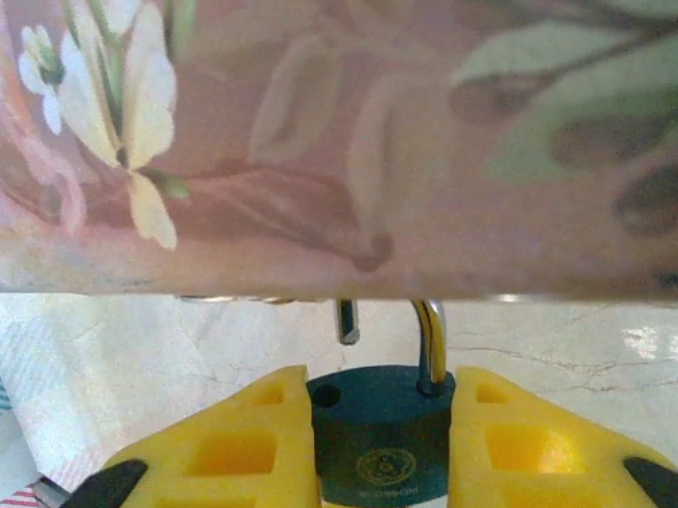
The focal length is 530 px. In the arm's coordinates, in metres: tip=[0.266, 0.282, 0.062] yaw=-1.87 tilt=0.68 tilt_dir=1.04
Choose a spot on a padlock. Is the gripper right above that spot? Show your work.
Padlock: pixel (381, 454)
Where the gripper would land: (507, 292)
Gap right in the image: about 0.010 m (measured in the arm's xy plane; from this camera angle, the point appears left of the landing spot)
Gap up in the image: about 0.004 m
Image right, in the arm's axes = (cos(yaw), sin(yaw)) = (cos(-1.87), sin(-1.87)) = (-0.295, -0.956)
Image up, in the arm's axes = (-sin(yaw), cos(yaw)) = (0.956, -0.295)
Move = gap right * image right + gap up * image up = 0.010 * (-0.295, -0.956) + 0.004 * (0.956, -0.295) = (0.001, -0.011) m
New position = tip + move = (0.266, 0.282) + (0.001, -0.011) = (0.267, 0.271) m
Length of the move = sqrt(0.001^2 + (-0.011)^2) = 0.011 m
Lined up (within 0.02 m)? 0.011 < 0.02, so yes
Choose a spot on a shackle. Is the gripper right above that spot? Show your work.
Shackle: pixel (430, 340)
Where the gripper would land: (507, 292)
Gap right in the image: about 0.010 m (measured in the arm's xy plane; from this camera angle, the point appears left of the landing spot)
Gap up in the image: about 0.018 m (measured in the arm's xy plane; from this camera angle, the point appears below the landing spot)
Image right, in the arm's axes = (cos(yaw), sin(yaw)) = (cos(-1.87), sin(-1.87)) = (-0.295, -0.956)
Image up, in the arm's axes = (-sin(yaw), cos(yaw)) = (0.956, -0.295)
Move = gap right * image right + gap up * image up = 0.010 * (-0.295, -0.956) + 0.018 * (0.956, -0.295) = (0.014, -0.015) m
New position = tip + move = (0.266, 0.282) + (0.014, -0.015) = (0.280, 0.267) m
Length of the move = sqrt(0.014^2 + (-0.015)^2) = 0.021 m
Lined up (within 0.02 m)? 0.021 >= 0.02, so no
